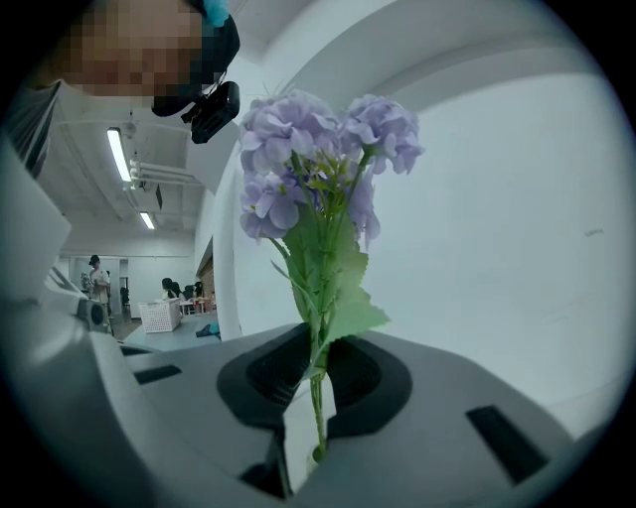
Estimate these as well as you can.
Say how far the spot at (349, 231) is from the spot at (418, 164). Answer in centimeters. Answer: 27.4 centimeters
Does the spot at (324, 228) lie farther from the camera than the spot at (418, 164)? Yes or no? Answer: no
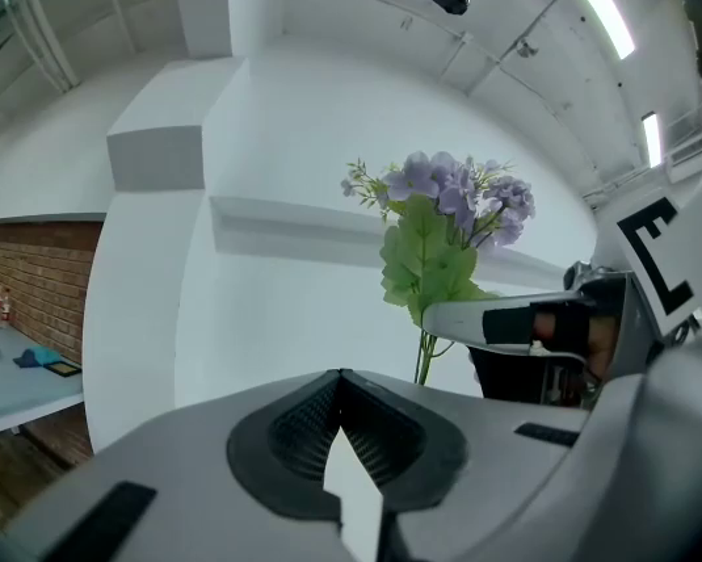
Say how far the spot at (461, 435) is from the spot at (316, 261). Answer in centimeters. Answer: 35.3 centimeters
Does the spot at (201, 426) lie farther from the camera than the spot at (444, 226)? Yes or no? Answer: no
